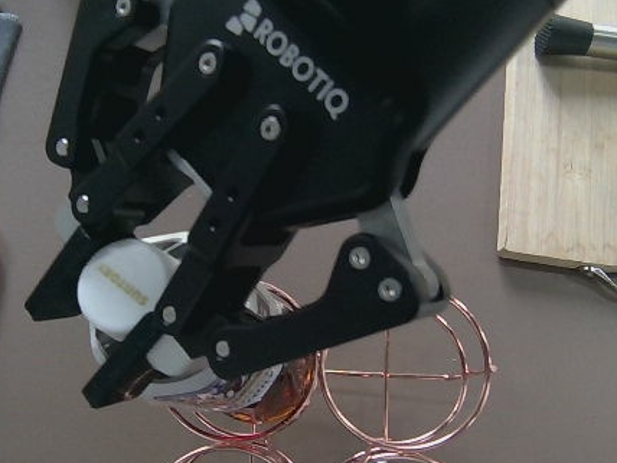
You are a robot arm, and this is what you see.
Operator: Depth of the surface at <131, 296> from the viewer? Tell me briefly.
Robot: Somewhere near 20.0 cm.
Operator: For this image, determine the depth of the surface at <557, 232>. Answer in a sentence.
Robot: Its depth is about 51.6 cm.
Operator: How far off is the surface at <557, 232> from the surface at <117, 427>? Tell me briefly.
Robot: Approximately 35.1 cm.
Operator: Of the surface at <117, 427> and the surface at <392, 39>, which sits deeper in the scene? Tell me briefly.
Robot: Farther: the surface at <117, 427>
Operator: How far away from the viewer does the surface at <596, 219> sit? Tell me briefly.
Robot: 52.2 cm or so.
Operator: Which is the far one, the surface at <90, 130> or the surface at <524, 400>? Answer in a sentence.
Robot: The surface at <524, 400> is the farther one.
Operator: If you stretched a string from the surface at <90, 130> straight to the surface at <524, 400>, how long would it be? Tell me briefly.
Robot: Somewhere around 38.4 cm.
